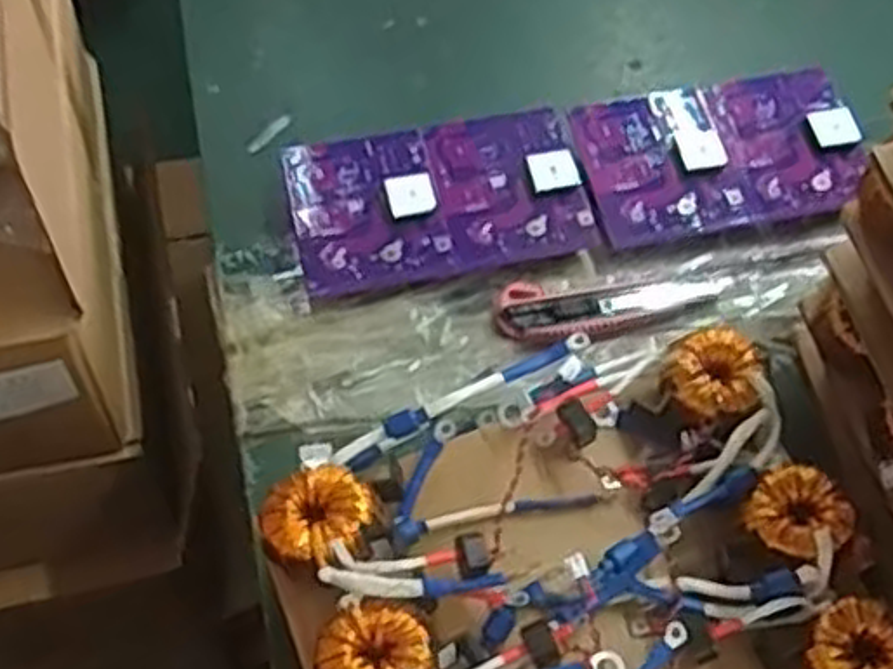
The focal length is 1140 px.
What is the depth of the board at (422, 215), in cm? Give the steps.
Endpoints: (291, 226), (581, 179)
True size ≈ 20.1 cm
Size in pixels = √((581 - 291)² + (226 - 179)²) = 294 px
Distance = focal length · true size / size in pixels = 1140 · 20.1 / 294 = 77.9 cm
